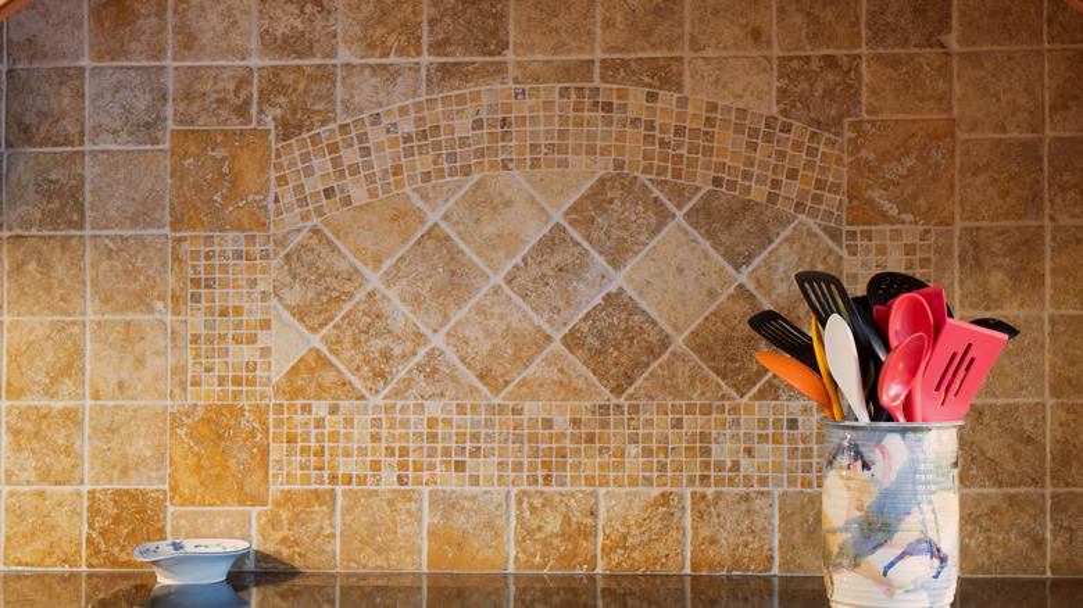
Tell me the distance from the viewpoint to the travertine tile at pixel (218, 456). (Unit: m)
1.49
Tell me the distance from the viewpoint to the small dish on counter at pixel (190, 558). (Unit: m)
1.39
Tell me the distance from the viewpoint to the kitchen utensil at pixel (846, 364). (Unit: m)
1.21
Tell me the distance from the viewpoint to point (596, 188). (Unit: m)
1.49
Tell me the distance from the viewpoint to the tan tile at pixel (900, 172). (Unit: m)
1.47
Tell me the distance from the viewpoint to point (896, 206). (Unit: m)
1.47
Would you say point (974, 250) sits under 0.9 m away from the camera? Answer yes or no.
no
